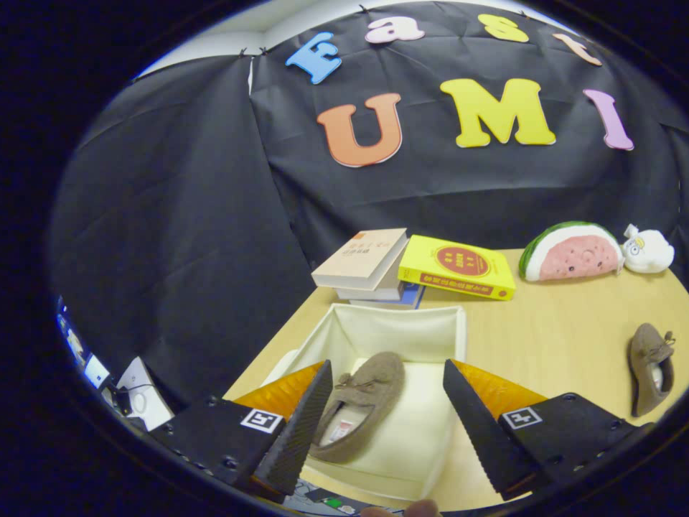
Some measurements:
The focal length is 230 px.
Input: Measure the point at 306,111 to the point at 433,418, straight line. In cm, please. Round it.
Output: 115 cm
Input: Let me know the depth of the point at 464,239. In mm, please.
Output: 760 mm
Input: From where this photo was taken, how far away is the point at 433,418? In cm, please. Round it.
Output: 23 cm
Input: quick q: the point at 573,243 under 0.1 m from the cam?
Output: no
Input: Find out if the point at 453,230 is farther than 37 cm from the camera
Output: yes
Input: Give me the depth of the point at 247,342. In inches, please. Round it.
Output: 35 in
